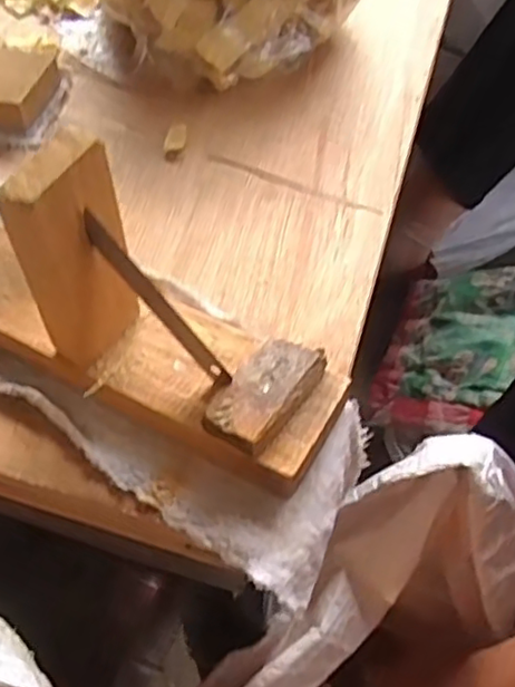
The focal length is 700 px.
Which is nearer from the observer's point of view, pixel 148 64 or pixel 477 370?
pixel 148 64

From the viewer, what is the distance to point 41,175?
247mm

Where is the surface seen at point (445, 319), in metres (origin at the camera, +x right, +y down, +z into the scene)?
(0.203, -0.024, 0.814)

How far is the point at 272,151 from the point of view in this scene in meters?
0.456

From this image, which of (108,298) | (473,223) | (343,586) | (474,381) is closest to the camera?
(108,298)

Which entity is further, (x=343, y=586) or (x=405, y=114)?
(x=405, y=114)

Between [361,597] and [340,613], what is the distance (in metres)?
0.022

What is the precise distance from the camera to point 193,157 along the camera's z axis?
45.3 centimetres

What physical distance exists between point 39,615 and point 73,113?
0.484 m

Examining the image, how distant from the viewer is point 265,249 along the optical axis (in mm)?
401

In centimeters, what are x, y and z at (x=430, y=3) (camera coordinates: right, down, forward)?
(12.6, -25.4, 56.7)

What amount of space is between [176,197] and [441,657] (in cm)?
45.3

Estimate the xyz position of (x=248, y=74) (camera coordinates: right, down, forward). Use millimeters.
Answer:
(-9, -185, 499)

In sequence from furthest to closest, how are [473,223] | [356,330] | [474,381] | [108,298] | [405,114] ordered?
[473,223] > [474,381] > [405,114] > [356,330] > [108,298]

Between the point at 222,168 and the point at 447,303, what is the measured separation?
0.444 meters

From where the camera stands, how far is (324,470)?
0.310 meters

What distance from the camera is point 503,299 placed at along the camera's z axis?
798 mm

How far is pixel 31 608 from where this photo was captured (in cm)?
67.1

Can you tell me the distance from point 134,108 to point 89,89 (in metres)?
0.043

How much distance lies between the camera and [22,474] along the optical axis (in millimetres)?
304

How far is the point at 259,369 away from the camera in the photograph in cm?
30.6

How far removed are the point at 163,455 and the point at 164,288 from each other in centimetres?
9.8

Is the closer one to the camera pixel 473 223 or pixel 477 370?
pixel 477 370
